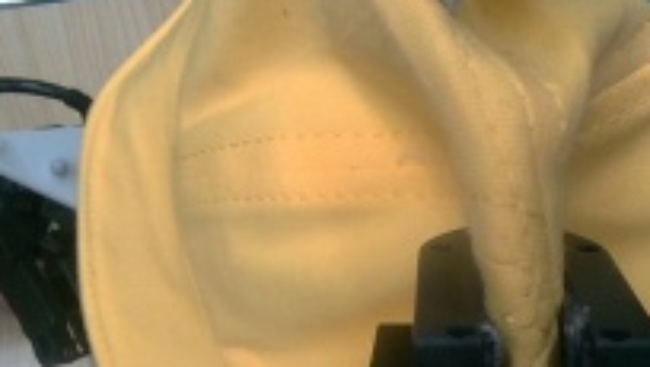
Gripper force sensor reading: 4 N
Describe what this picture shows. A close-up shows a black gripper pinching a fold of stitched yellow fabric, with a light wood-look surface and some black and grey equipment at the left.
how far away is the spot at pixel (68, 36) from the camera in this shot
Use cm. 52.1
Compare the depth of the spot at pixel (396, 272) and the spot at pixel (14, 307). Which is farther? spot at pixel (14, 307)
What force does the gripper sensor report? The gripper force sensor reports 4 N.
What is the depth value of the spot at (291, 196) in cm? 14.7
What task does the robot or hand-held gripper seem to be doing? It seems to be gripping and handling a piece of cloth.
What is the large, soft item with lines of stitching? A piece of yellow fabric
